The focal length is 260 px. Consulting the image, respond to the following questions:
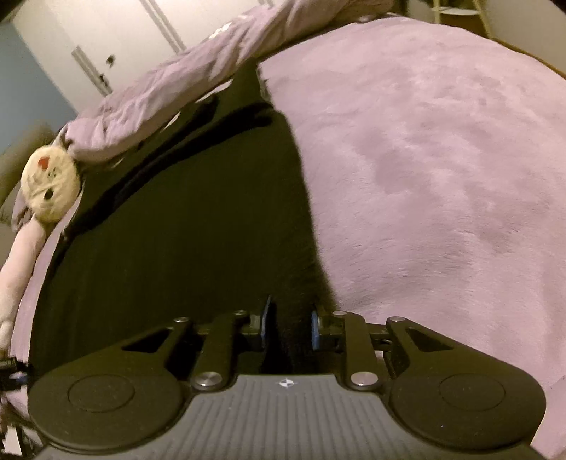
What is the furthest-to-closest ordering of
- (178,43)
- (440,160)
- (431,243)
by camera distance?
1. (178,43)
2. (440,160)
3. (431,243)

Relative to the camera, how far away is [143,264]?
22.0cm

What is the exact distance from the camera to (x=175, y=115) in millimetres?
632

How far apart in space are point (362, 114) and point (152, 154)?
0.349 meters

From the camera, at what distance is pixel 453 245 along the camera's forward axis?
0.130 metres

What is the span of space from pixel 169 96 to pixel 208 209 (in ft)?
1.857

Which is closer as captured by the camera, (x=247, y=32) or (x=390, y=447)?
(x=390, y=447)

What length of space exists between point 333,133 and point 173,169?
240 millimetres

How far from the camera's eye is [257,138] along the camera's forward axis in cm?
28.4

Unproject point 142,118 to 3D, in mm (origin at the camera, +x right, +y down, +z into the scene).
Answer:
(-411, -342, 609)

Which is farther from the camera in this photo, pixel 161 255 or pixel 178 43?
pixel 178 43

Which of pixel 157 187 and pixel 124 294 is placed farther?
pixel 157 187

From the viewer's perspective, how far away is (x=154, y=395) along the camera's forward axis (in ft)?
0.150

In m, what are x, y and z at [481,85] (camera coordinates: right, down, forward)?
(0.215, -0.169, 0.191)

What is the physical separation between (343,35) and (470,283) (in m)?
0.616

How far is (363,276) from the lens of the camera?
146 mm

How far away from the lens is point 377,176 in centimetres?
18.4

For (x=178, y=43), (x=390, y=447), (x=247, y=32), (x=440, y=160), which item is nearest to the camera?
(x=390, y=447)

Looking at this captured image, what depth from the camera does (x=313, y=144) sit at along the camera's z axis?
0.240 metres

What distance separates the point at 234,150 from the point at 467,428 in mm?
312

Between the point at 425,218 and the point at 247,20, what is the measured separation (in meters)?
0.780

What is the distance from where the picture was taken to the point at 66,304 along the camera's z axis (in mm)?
259

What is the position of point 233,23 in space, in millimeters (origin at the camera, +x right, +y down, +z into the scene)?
(-284, -1142, 1026)
